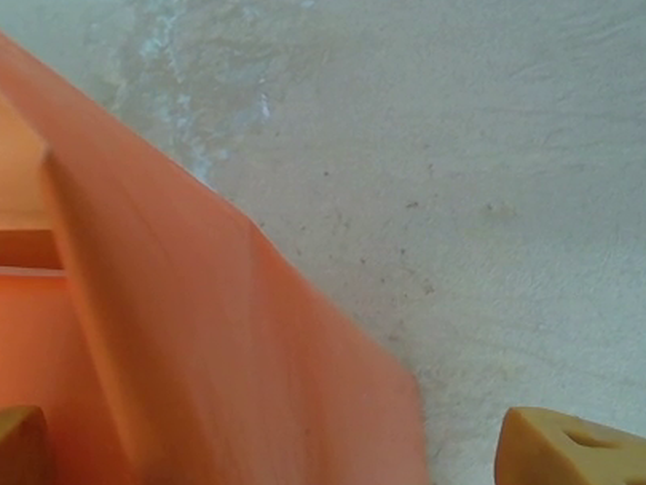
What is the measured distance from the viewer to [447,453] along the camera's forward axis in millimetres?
222

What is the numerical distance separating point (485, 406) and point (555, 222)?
6.7cm

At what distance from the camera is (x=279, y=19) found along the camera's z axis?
0.26 m

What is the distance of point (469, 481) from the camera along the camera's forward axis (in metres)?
0.22

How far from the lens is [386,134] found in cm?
24.0

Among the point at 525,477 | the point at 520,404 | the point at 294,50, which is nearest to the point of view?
the point at 525,477

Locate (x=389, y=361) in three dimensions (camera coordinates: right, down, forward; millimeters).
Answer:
(22, 40, 219)

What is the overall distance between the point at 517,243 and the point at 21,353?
174mm

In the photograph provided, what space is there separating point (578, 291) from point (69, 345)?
175mm

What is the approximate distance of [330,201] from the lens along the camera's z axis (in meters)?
0.24

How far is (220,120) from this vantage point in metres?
0.26

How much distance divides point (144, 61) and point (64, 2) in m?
0.06

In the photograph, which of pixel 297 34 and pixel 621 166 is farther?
pixel 297 34

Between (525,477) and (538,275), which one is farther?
(538,275)

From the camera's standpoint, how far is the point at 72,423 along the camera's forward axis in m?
0.09

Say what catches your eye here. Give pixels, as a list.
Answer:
- paper (225, 375)

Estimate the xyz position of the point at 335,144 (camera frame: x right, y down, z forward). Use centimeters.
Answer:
(0.5, -3.8, 24.5)

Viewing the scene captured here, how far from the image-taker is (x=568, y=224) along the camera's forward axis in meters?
0.22
